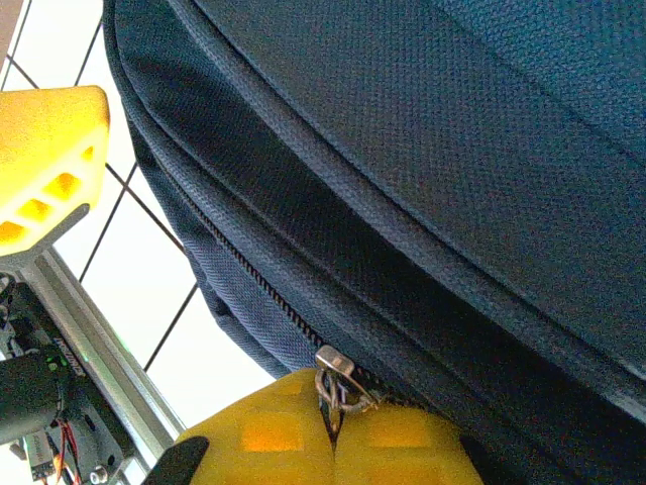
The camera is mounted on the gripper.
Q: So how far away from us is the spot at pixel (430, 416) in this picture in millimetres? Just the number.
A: 68
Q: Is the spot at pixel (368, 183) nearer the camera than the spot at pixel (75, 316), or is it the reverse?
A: spot at pixel (368, 183)
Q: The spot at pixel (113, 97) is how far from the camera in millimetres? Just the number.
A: 301
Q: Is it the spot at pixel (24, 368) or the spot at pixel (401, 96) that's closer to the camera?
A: spot at pixel (401, 96)
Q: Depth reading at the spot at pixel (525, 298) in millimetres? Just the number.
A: 50
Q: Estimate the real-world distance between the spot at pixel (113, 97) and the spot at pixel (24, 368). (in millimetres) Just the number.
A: 225
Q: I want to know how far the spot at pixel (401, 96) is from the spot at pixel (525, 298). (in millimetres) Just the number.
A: 36
